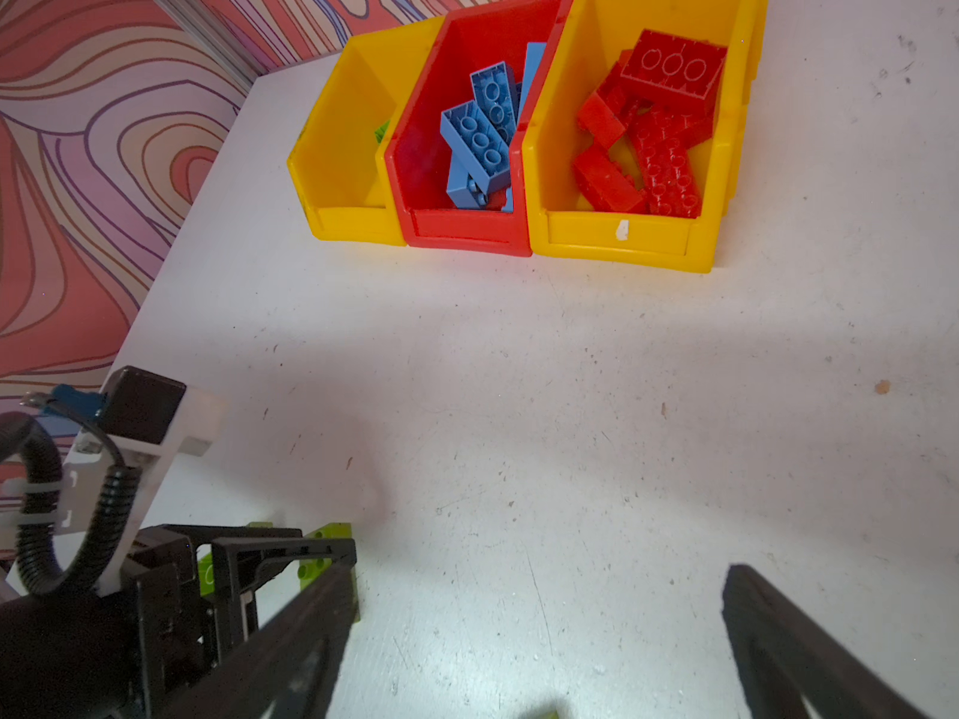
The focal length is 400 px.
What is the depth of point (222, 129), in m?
0.665
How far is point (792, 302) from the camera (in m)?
0.240
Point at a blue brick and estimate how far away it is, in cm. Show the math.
Pixel: (478, 145)
Edge pixels: (459, 160), (497, 132)
Size in pixels = √((497 − 459)² + (160 − 132)²) = 47 px
Real size ≈ 3.9 cm
Depth = focal length × real size ÷ size in pixels = 400 × 3.9 ÷ 47 = 33.2 cm
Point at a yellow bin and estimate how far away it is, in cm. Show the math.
Pixel: (673, 243)
Edge pixels: (533, 112), (742, 138)
Size in pixels = √((742 − 533)² + (138 − 112)²) = 211 px
Real size ≈ 12.5 cm
Depth = focal length × real size ÷ size in pixels = 400 × 12.5 ÷ 211 = 23.7 cm
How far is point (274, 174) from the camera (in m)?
0.524
